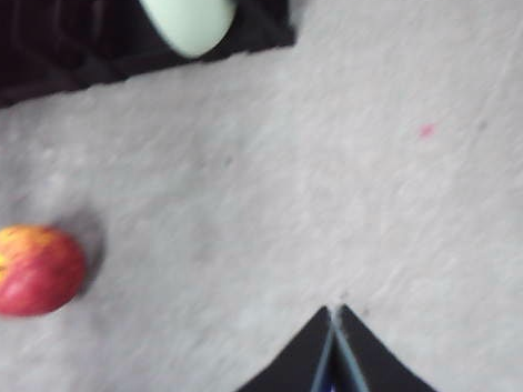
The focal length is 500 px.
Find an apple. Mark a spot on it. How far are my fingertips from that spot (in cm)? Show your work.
Where the fingertips would meet: pixel (335, 318), depth ≈ 13.4 cm
Apple: pixel (31, 271), depth ≈ 38.3 cm
Forward = object depth − fingertip depth = 38.3 − 13.4 = 24.9 cm
Right of the fingertips ≈ -23.2 cm
Down from the fingertips ≈ 1.2 cm
Straight-line distance = √(forward² + right² + down²) = √(24.9² + (-23.2)² + 1.2²) = 34.1 cm
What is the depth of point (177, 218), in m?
0.41
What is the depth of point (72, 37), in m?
0.39
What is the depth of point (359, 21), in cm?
37.7
